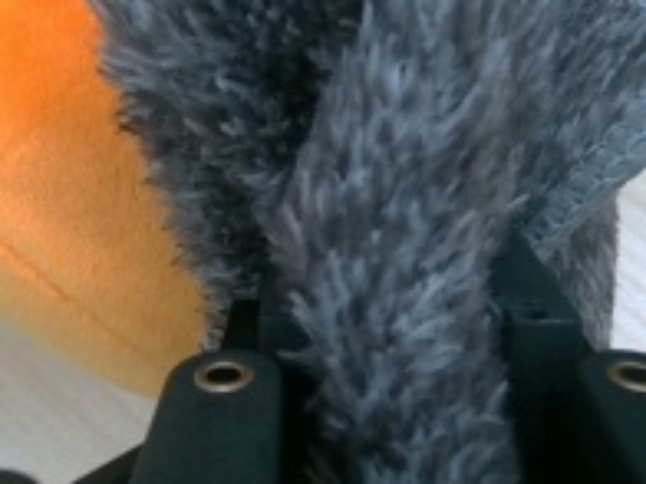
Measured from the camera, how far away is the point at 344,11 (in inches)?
2.89

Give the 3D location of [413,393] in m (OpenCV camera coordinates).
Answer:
(0.009, 0.015, 0.071)

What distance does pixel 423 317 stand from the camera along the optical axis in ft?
0.235

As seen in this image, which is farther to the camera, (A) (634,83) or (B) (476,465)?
(A) (634,83)

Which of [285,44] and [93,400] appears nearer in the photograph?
[285,44]

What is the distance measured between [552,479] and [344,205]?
0.036 metres

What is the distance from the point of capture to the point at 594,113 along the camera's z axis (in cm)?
10.0

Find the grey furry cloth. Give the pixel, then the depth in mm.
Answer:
(374,70), 71 mm

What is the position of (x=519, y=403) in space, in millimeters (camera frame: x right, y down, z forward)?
(21, 17, 77)

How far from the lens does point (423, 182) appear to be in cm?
7.2

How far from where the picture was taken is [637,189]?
208mm

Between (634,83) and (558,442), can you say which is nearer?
(558,442)

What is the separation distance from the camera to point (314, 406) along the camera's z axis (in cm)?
7.4

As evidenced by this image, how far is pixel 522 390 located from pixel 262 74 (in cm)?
4.5

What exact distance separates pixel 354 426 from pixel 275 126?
0.112ft

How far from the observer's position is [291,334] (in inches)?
3.05

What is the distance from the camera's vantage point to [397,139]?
2.80 inches
